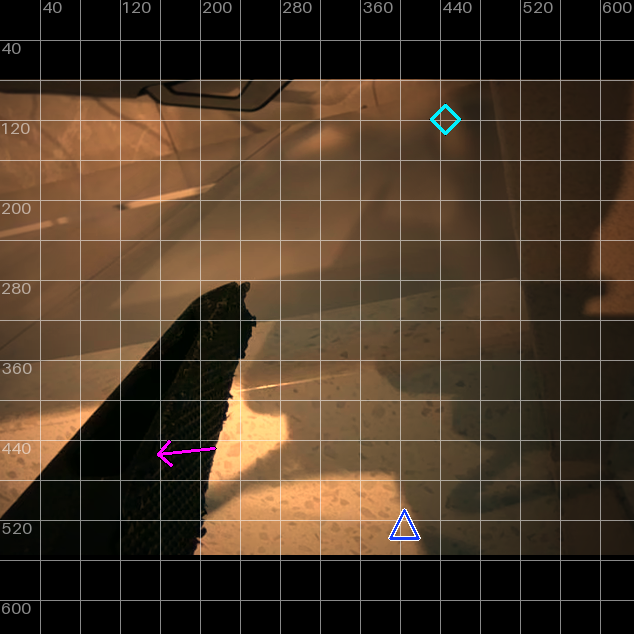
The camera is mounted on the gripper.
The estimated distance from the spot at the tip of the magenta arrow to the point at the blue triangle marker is 0.12 meters.
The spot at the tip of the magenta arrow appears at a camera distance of 0.08 meters.
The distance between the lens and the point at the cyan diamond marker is 0.58 meters.
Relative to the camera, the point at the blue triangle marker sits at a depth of 0.18 meters.
